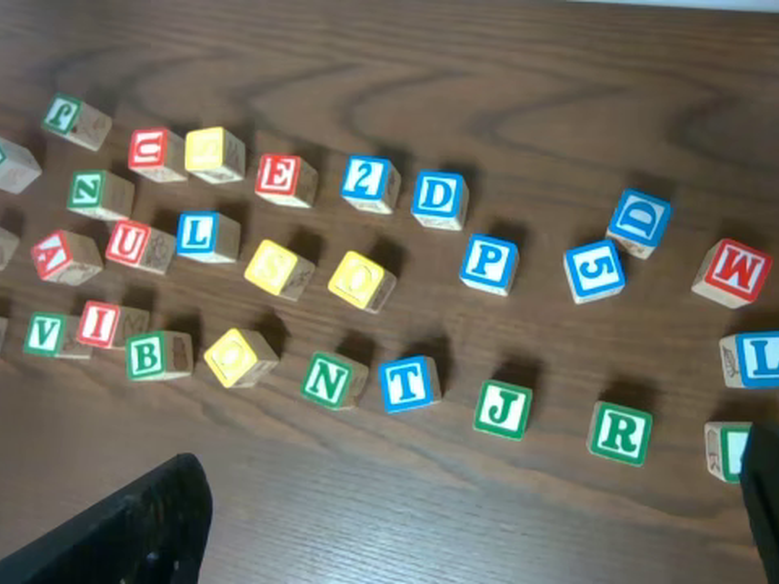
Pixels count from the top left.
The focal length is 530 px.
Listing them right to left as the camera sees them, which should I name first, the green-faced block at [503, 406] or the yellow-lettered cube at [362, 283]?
the green-faced block
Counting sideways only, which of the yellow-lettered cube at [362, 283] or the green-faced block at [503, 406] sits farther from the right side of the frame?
the yellow-lettered cube
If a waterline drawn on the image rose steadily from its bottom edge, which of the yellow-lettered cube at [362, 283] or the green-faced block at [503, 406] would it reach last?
the yellow-lettered cube
